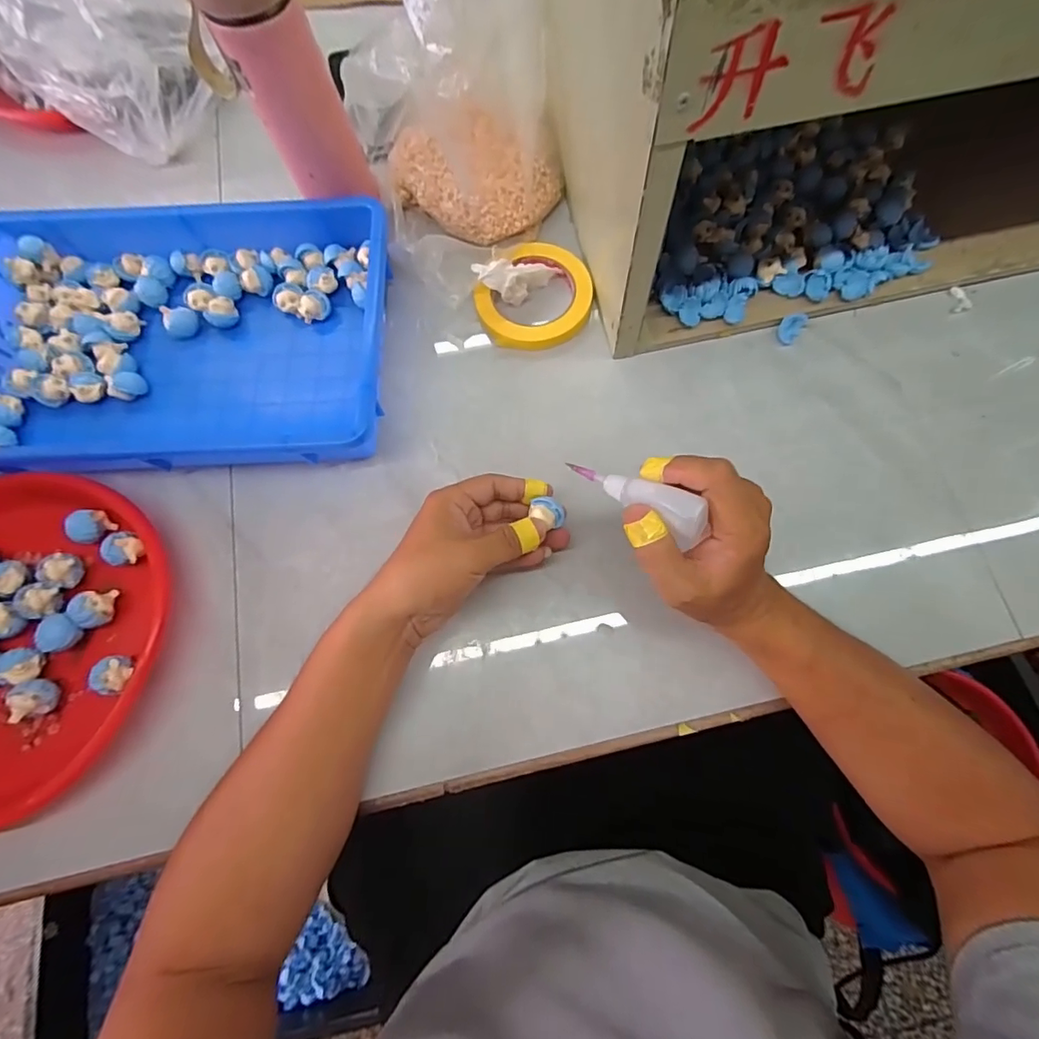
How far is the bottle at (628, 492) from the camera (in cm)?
32.9
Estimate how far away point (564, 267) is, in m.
0.490
